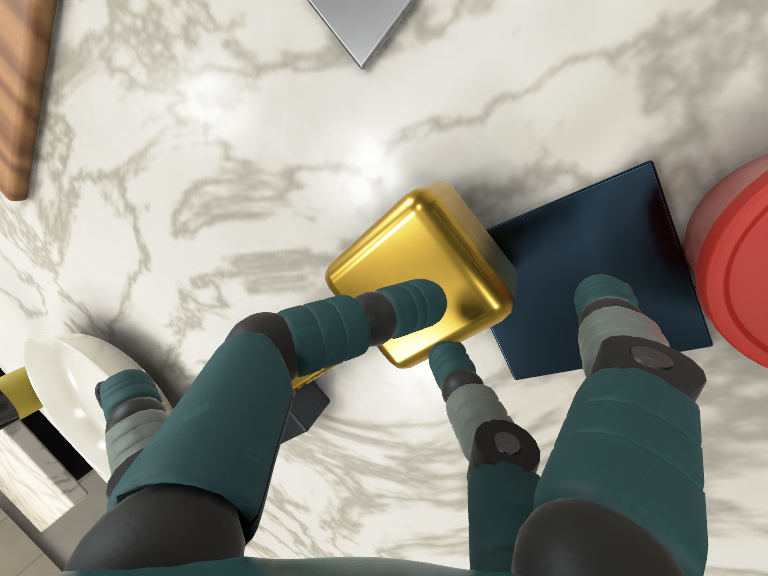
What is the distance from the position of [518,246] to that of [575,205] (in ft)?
0.11

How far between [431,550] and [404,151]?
15.06 inches

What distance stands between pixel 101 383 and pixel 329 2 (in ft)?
0.69

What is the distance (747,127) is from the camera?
13.9 centimetres

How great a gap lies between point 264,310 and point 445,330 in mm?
195

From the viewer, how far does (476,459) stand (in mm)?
92

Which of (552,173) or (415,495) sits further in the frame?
(415,495)

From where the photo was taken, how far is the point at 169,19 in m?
0.22

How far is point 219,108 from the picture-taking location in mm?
234

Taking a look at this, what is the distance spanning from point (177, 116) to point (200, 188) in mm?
53

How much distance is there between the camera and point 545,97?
16.1cm

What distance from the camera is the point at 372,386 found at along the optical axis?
0.924 feet

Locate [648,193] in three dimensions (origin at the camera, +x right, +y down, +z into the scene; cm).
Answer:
(12.6, -4.5, 15.7)

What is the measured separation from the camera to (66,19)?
0.842 ft

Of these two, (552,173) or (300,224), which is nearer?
(552,173)

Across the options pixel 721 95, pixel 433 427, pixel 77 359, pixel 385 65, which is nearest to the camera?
pixel 721 95

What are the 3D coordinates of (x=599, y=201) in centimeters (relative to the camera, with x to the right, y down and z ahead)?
(10.9, -4.4, 16.6)

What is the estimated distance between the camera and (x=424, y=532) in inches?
13.08

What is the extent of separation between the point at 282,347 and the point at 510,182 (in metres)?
0.16

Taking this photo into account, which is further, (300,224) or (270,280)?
(270,280)

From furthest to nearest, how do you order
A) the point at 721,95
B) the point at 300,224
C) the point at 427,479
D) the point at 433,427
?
the point at 427,479
the point at 433,427
the point at 300,224
the point at 721,95

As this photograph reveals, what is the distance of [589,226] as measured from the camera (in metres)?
0.17

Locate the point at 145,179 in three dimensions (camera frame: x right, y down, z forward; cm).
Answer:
(-21.2, -9.6, 29.1)
